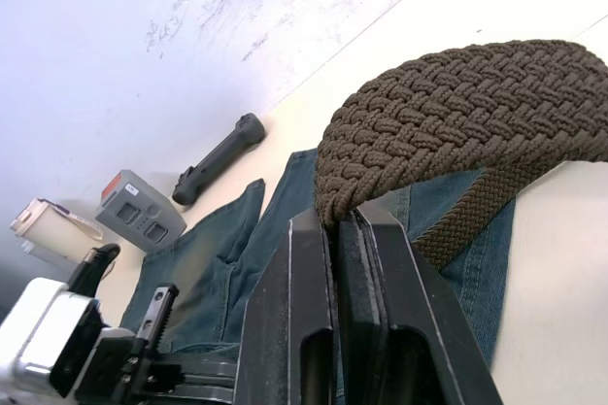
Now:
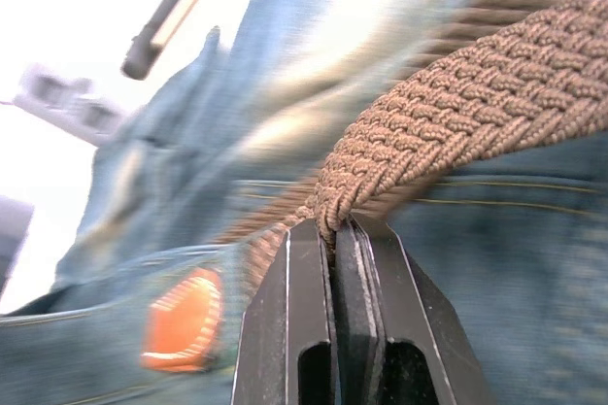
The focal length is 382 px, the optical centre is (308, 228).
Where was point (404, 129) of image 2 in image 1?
moved
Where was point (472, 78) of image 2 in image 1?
moved
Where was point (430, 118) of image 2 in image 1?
moved
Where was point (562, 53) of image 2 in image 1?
moved
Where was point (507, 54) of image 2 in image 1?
moved
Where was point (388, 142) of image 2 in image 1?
moved
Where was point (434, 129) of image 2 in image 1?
moved
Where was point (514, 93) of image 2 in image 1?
moved
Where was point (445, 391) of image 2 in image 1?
on the gripper
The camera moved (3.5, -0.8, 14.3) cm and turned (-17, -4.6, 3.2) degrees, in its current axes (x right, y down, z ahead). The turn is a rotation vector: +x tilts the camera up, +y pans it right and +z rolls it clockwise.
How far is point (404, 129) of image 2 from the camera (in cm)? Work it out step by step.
In image 1: it moved, so can't triangulate
Depth by eye ≈ 7.5 cm
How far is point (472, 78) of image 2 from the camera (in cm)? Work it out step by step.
In image 1: it moved, so can't triangulate
Depth by eye ≈ 7.0 cm
